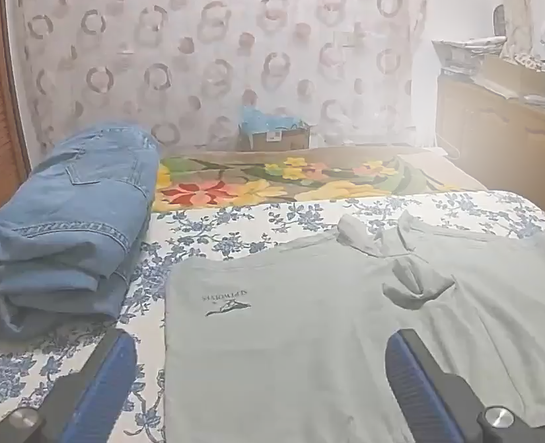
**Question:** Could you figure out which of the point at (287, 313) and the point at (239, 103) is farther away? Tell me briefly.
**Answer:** Probably the point at (239, 103).

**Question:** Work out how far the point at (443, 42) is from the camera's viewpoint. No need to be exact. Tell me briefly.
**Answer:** I'd say 7 feet.

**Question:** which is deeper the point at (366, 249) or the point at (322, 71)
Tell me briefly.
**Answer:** Farther: the point at (322, 71)

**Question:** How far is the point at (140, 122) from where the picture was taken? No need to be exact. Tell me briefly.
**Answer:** Close to 7 feet.

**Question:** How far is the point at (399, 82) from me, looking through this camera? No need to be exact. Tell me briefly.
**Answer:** 7 feet or so.

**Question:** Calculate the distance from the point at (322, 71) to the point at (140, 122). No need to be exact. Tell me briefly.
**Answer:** It's about 3 feet.

